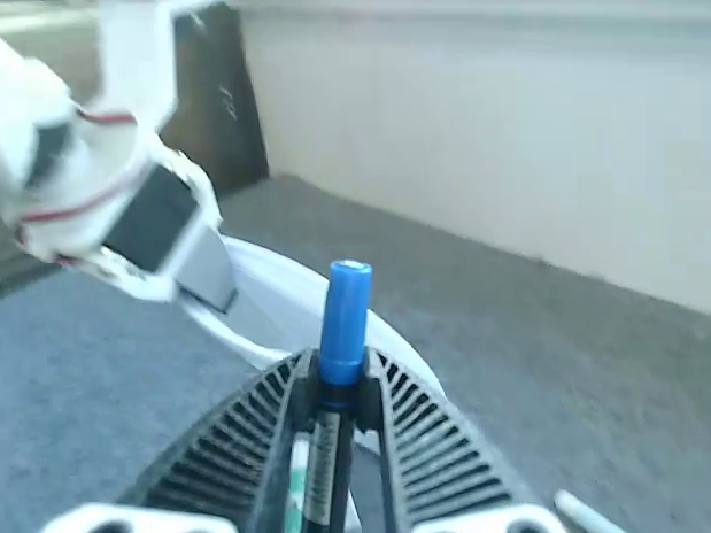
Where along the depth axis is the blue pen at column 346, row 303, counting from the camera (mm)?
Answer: 122 millimeters
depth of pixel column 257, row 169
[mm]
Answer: 841 millimeters
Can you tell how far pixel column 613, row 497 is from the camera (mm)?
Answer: 325 millimeters
